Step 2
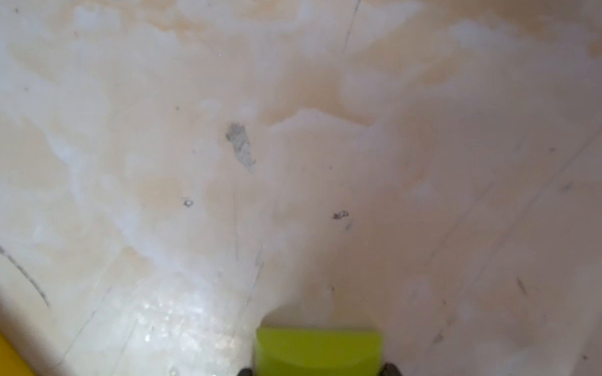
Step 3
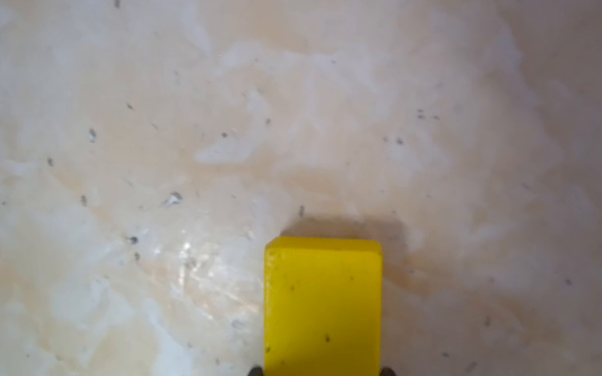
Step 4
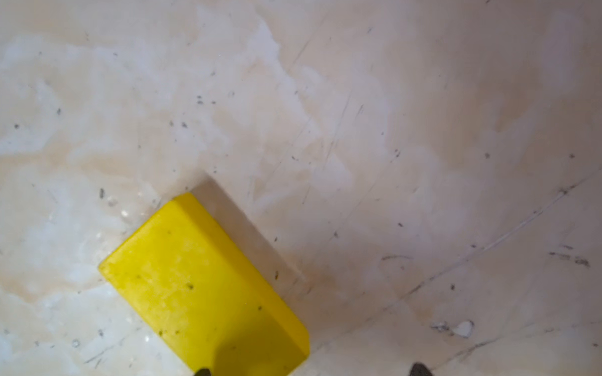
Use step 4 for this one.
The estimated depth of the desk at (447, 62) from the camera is 11.4 centimeters.
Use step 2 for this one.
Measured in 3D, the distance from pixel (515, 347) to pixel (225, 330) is 8.4 centimeters.
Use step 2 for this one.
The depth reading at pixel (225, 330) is 9.7 centimeters.
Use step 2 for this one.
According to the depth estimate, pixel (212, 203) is 9.2 centimeters from the camera.
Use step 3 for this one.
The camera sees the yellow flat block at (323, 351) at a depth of 8.8 centimeters.
